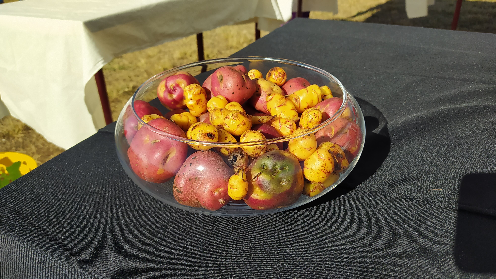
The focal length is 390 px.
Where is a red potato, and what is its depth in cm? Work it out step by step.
Pixel: (157, 152)
Opposite edges: (145, 180), (170, 121)
Apparent size = sqrt((170 - 145)^2 + (180 - 121)^2) = 64 px
Actual size: about 7.7 cm
Depth = focal length * actual size / apparent size = 390 * 7.7 / 64 = 46.9 cm
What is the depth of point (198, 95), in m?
0.574
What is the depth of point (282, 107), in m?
0.545
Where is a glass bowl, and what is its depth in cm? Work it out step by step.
Pixel: (218, 168)
Opposite edges: (119, 156), (363, 146)
Apparent size = sqrt((363 - 119)^2 + (156 - 146)^2) = 244 px
Actual size: about 29.1 cm
Depth = focal length * actual size / apparent size = 390 * 29.1 / 244 = 46.5 cm
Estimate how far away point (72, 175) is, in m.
0.578
